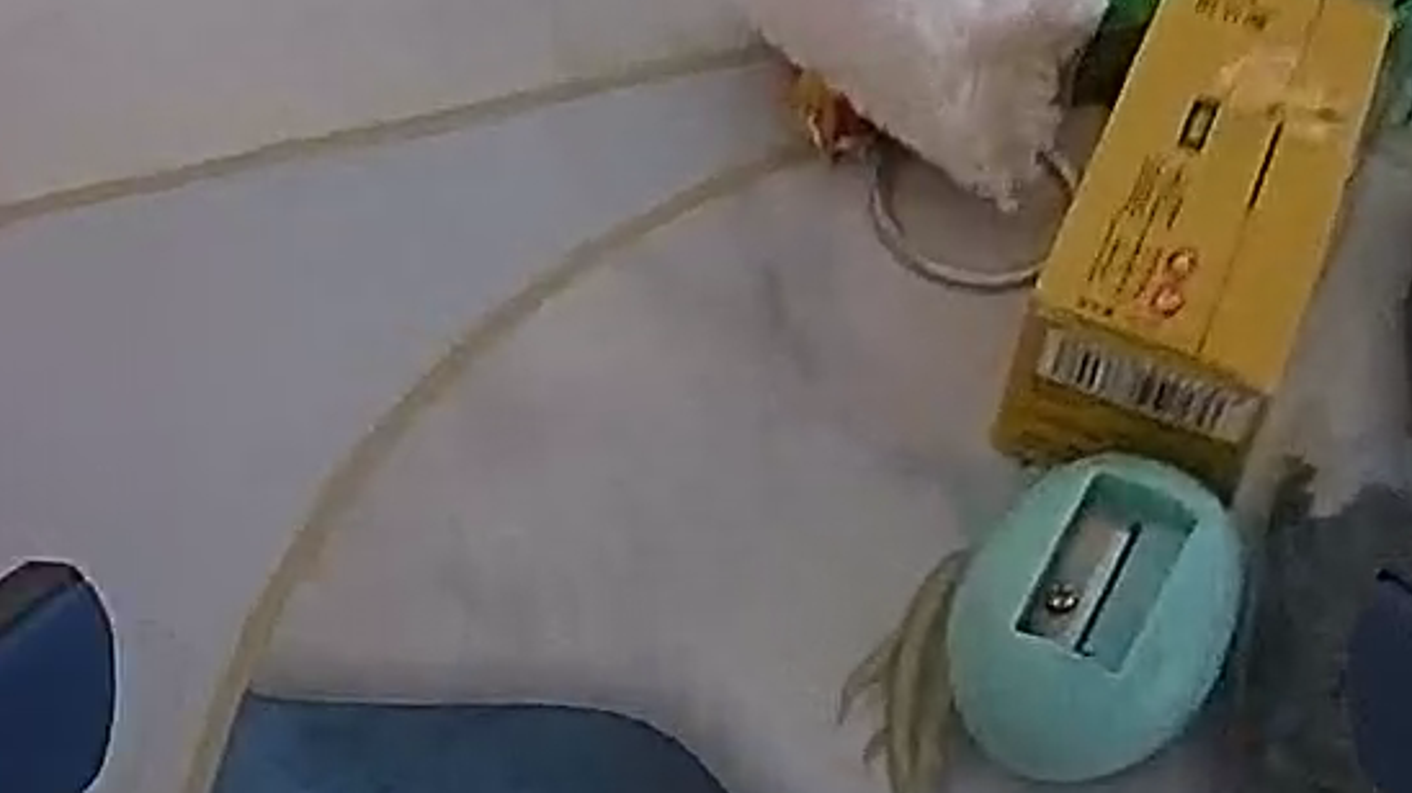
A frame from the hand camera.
Suppose I mirror this picture across its vertical axis. Would the yellow box seen at (1191, 256) then appear on the left or right?
A. right
B. left
B. left

Which side should I shove the yellow box seen at (1191, 256) from, left or right, so it slides out of the frame across the closer side edge?
A. right
B. left
B. left

Which side edge of the frame is the teal egg-shaped sharpener seen at (1091, 629) farthest from: right or left?
A. right
B. left
B. left

